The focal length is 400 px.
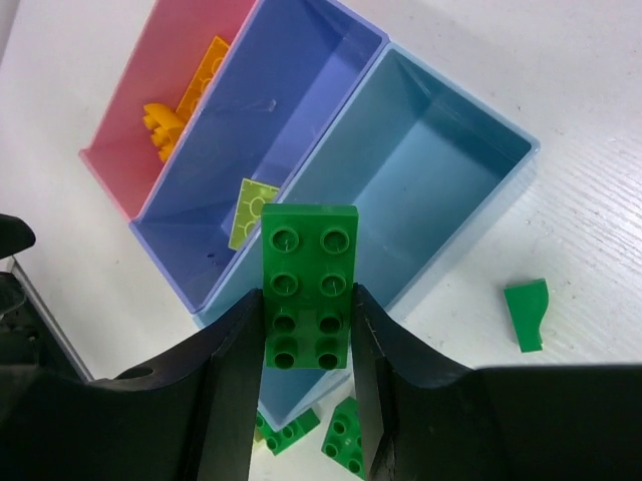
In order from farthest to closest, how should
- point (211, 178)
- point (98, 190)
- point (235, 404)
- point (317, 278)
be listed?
point (98, 190) → point (211, 178) → point (317, 278) → point (235, 404)

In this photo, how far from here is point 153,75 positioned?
26.1cm

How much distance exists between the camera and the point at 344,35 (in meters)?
0.238

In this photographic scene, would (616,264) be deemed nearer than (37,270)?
Yes

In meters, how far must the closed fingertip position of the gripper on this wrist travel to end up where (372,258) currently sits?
0.097

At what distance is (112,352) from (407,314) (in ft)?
0.956

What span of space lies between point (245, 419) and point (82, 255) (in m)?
0.368

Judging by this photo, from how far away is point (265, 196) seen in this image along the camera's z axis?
0.823 ft

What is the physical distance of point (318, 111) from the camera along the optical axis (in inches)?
10.11

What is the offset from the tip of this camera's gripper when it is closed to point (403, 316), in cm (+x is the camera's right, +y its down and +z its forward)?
(5.2, 2.3, 7.9)

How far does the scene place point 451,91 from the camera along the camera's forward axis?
153mm

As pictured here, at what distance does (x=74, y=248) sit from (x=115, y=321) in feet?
0.318

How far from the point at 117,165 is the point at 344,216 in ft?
0.715

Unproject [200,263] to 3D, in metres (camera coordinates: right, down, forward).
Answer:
(-0.077, 0.012, 0.247)

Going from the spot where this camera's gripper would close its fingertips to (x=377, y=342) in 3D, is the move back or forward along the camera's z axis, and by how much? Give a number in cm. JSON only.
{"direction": "back", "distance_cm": 5.8}

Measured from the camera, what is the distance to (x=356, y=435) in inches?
8.92

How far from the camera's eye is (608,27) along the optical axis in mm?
184

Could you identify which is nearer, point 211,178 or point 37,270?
point 211,178

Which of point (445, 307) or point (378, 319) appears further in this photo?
point (445, 307)

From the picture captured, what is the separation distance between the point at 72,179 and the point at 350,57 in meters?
0.320

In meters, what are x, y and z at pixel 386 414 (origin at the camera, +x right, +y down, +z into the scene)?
(0.011, 0.029, 0.066)

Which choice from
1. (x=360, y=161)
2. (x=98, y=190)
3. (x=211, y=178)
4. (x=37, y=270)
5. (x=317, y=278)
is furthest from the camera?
(x=37, y=270)

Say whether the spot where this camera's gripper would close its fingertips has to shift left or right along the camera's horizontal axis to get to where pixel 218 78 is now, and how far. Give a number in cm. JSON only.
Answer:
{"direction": "left", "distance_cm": 5.0}

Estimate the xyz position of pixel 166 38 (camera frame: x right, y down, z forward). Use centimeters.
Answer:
(-10.0, -13.0, 24.9)

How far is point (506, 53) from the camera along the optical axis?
205 mm

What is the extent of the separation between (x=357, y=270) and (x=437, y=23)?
0.490 feet

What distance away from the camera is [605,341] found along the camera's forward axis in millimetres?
185
